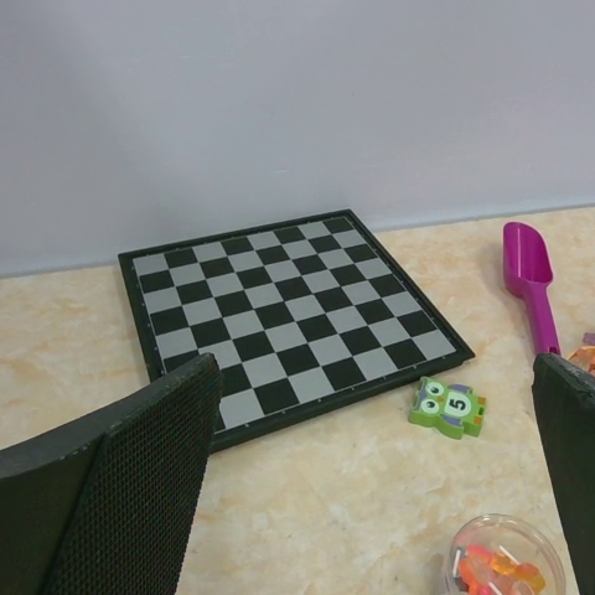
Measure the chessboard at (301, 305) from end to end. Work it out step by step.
Actual size ≈ 31.3 cm
Opposite edges: (146, 360), (402, 270)
Apparent size = sqrt((402 - 146)^2 + (360 - 270)^2) = 271 px
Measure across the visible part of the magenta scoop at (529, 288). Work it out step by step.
Actual size ≈ 4.9 cm
Opposite edges: (508, 290), (547, 287)
Apparent size = sqrt((547 - 508)^2 + (290 - 287)^2) = 39 px
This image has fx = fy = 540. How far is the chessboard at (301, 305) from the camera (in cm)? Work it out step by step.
Distance = focal length * actual size / apparent size = 540 * 31.3 / 271 = 62.4 cm
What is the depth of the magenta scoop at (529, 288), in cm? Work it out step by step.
Distance = focal length * actual size / apparent size = 540 * 4.9 / 39 = 67.8 cm
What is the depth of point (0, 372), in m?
0.53
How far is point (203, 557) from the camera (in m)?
0.41
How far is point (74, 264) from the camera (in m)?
0.69
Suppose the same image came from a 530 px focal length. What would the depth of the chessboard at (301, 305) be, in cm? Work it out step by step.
Distance = focal length * actual size / apparent size = 530 * 31.3 / 271 = 61.2 cm
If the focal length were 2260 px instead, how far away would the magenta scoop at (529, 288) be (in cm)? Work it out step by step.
Distance = focal length * actual size / apparent size = 2260 * 4.9 / 39 = 283.9 cm
